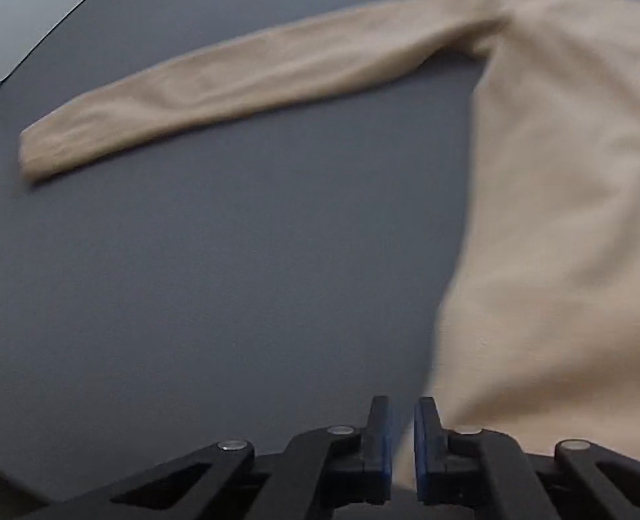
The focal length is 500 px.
Does point column 235, row 393 appear deeper in the image than point column 380, row 224? Yes or no?
no
What's the camera's distance to point column 440, row 356? Roughly is fine.
about 9 inches
What is the depth value of point column 36, row 112? Roughly is fine.
about 17 inches
Say how far point column 440, row 356 is from point column 380, row 224. Roughly is fine.
about 3 inches
